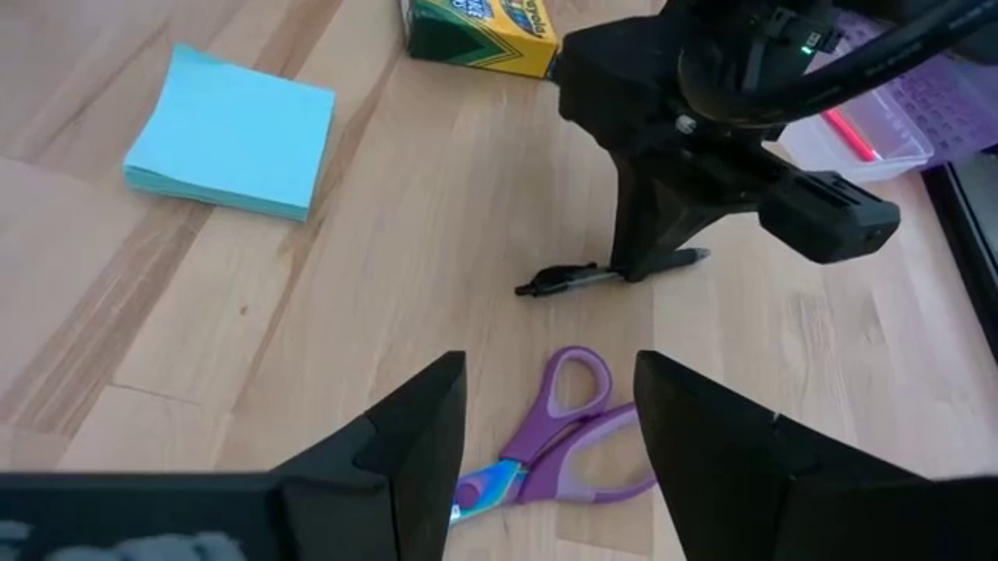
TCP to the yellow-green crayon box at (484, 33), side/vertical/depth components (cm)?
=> Left by 2 cm, up by 9 cm, forward by 26 cm
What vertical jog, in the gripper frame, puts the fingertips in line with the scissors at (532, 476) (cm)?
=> Down by 10 cm
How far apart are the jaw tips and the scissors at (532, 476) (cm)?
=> Roughly 12 cm
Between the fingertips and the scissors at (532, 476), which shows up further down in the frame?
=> The scissors at (532, 476)
